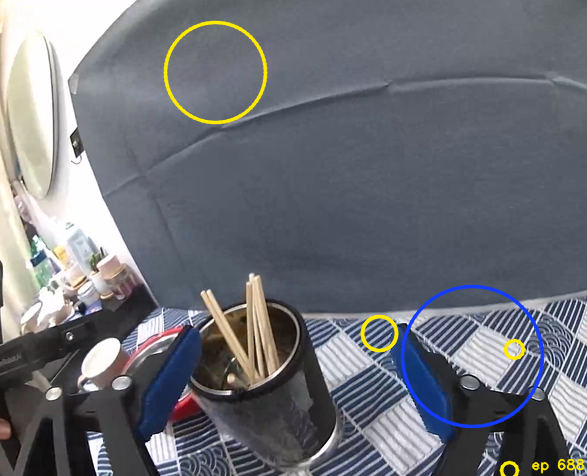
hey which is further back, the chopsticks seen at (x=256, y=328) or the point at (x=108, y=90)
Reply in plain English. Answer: Comparing the point at (x=108, y=90) and the chopsticks seen at (x=256, y=328), the more distant object is the point at (x=108, y=90).
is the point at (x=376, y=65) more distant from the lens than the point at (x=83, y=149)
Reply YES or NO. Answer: NO
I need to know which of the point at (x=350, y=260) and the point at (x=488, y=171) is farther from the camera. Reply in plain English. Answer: Measured from the camera, the farther of the point at (x=350, y=260) and the point at (x=488, y=171) is the point at (x=350, y=260).
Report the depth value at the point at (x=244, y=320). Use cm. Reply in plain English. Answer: In camera coordinates, the point at (x=244, y=320) has a depth of 23.6 cm.
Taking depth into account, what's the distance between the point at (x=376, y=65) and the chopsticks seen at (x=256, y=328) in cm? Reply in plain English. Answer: The 3D distance between the point at (x=376, y=65) and the chopsticks seen at (x=256, y=328) comes to 28.6 cm.
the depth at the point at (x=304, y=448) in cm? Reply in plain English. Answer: From where the picture was taken, the point at (x=304, y=448) is about 19.3 cm away.
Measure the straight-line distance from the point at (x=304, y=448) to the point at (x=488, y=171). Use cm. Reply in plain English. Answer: In the real scene, the point at (x=304, y=448) and the point at (x=488, y=171) are separated by 34.5 cm, point to point.
